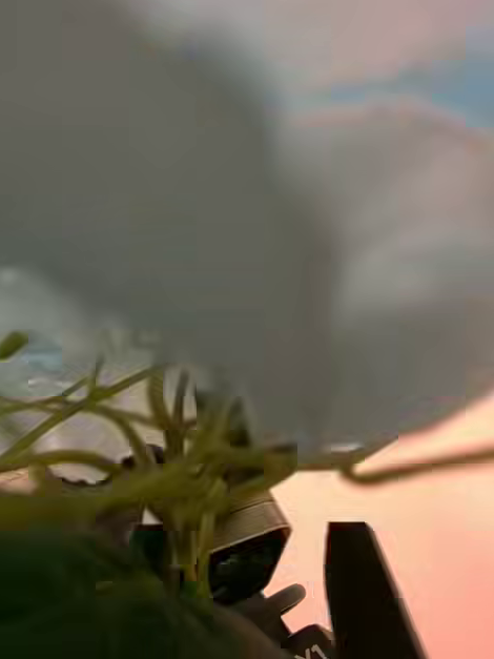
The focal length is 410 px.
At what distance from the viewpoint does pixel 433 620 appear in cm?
31.5

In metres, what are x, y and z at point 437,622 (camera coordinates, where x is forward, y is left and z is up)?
(0.312, -0.145, -0.223)

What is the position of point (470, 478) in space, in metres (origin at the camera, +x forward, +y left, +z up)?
(0.383, -0.207, -0.139)

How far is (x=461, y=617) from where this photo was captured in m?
0.307

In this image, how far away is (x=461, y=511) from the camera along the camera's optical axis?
0.364 metres

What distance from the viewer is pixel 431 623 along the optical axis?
31.4 centimetres

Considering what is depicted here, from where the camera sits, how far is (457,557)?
33.9cm

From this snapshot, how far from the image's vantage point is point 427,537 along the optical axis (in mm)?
364

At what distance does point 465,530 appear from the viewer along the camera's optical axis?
0.352 metres

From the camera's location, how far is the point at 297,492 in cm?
48.1

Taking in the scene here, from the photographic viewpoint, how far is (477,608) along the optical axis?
0.307 metres
